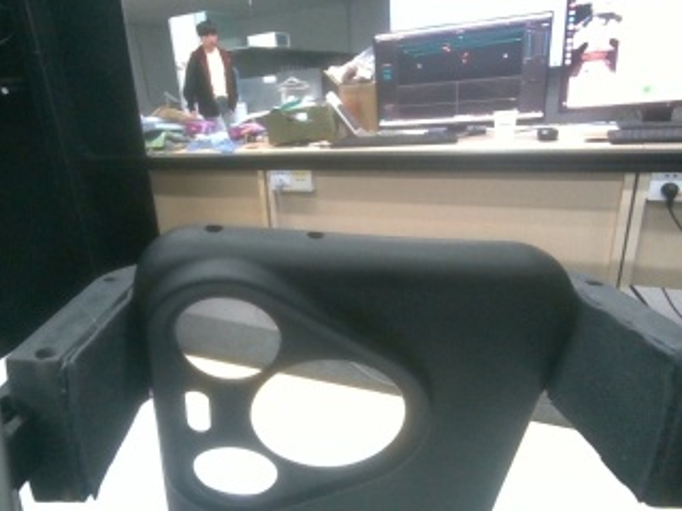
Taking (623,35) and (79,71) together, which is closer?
(79,71)

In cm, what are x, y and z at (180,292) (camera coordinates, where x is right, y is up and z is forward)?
(-2.7, -0.6, 7.6)

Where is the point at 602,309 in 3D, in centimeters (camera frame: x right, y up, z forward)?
(4.4, -0.9, 8.3)

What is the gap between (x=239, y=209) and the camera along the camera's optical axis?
1.82m

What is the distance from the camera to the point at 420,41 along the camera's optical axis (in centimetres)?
171.4

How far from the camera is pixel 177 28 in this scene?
6.949 feet

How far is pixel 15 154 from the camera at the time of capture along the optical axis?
128.8 centimetres

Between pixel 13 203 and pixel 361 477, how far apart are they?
1.55m

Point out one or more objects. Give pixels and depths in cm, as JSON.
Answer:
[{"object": "black phone case", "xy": [457, 320], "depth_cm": 8.3}]

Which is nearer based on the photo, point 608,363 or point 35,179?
point 608,363

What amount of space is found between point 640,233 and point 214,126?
1706 millimetres

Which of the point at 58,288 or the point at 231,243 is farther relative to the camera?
the point at 58,288

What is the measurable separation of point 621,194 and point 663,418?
5.066 feet

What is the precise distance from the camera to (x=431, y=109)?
1.80 meters

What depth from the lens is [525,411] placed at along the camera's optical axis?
0.09 meters

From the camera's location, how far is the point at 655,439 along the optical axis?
7.3cm

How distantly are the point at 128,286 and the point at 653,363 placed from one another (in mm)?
87

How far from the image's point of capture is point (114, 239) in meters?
1.49
